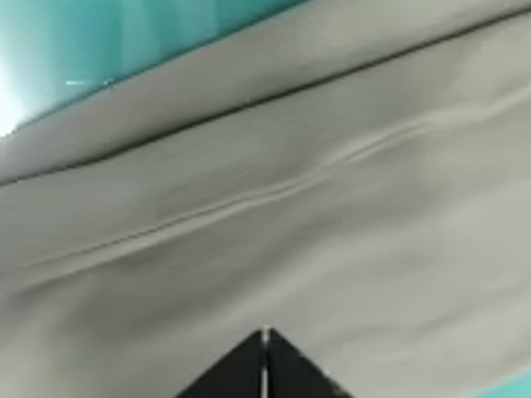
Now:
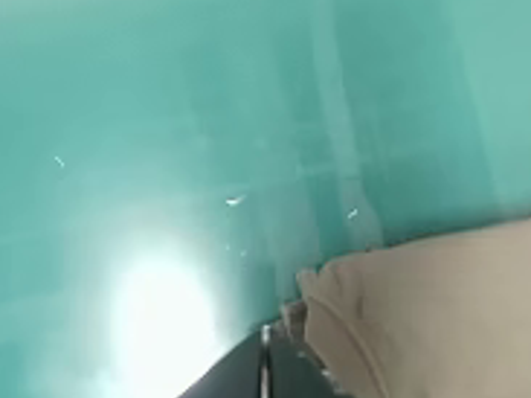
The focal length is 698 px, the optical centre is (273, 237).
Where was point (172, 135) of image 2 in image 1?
out of view
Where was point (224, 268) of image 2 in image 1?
out of view
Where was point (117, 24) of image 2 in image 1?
out of view
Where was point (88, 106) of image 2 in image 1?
out of view
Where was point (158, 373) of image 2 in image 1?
out of view
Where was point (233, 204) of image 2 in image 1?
out of view
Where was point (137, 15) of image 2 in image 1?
out of view
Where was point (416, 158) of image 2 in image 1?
out of view
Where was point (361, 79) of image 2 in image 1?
out of view
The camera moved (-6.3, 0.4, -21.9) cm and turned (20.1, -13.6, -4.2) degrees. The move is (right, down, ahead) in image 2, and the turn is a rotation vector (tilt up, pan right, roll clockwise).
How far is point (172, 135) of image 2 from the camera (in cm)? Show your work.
In image 1: out of view, so can't triangulate
Estimated depth ≈ 47.4 cm
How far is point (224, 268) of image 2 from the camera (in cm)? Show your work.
In image 1: out of view, so can't triangulate
Estimated depth ≈ 46.5 cm
